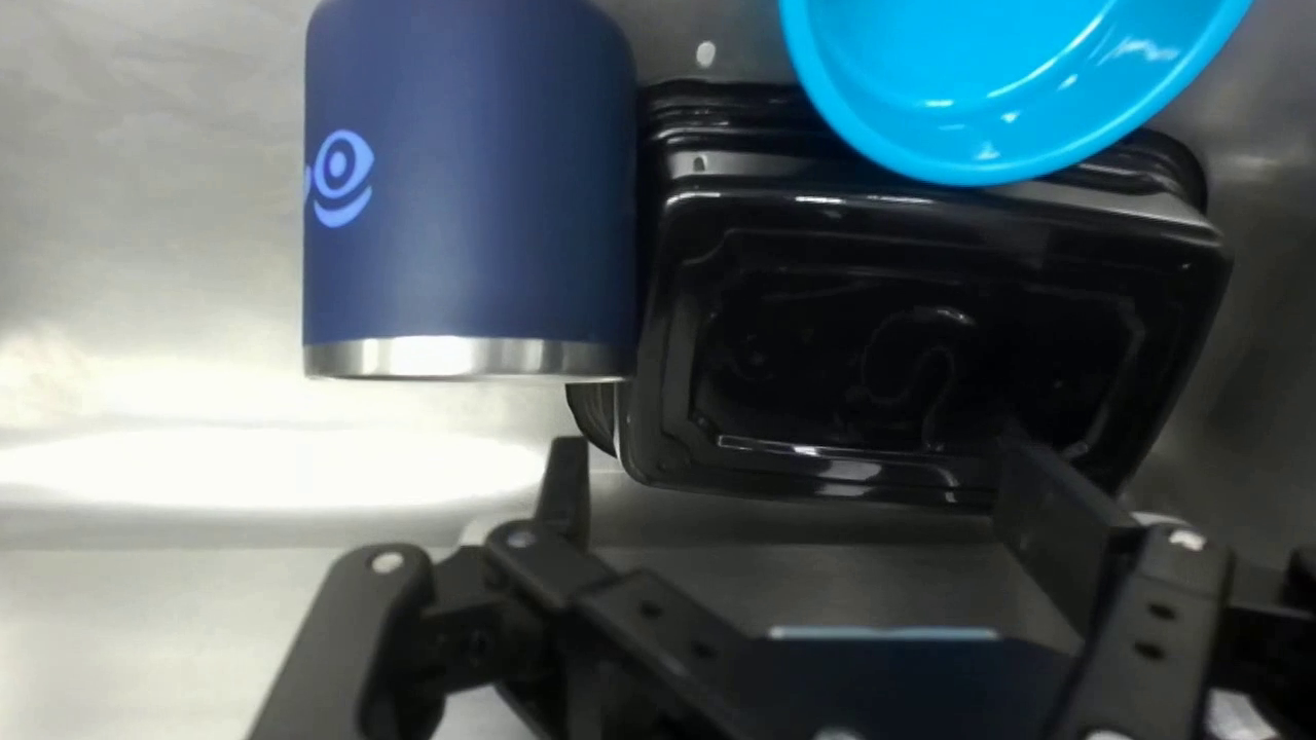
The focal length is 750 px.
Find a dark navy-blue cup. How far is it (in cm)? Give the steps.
Position in the image: (468, 217)
Endpoints: (304, 189), (633, 189)
Size in pixels = 633 − 304 = 329 px
True size ≈ 8.0 cm
Depth = focal length × true size / size in pixels = 750 × 8.0 / 329 = 18.2 cm
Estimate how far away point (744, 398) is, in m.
0.24
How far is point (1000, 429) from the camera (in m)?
0.25
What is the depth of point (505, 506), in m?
0.31
